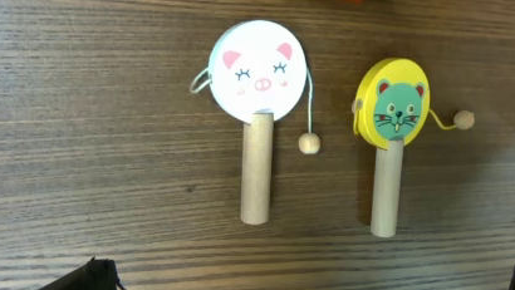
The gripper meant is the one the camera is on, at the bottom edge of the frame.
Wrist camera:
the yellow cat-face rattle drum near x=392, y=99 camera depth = 21.8 cm
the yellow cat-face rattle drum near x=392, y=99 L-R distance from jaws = 4.1 cm right
